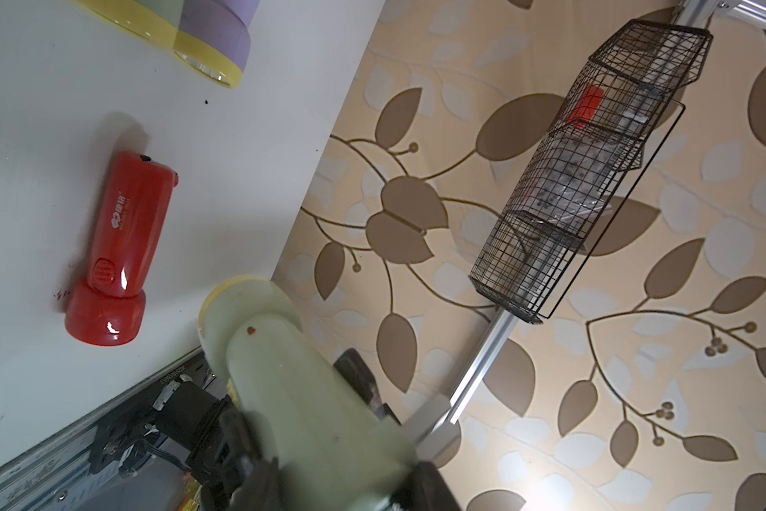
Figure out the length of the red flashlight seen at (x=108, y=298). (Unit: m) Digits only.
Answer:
0.121
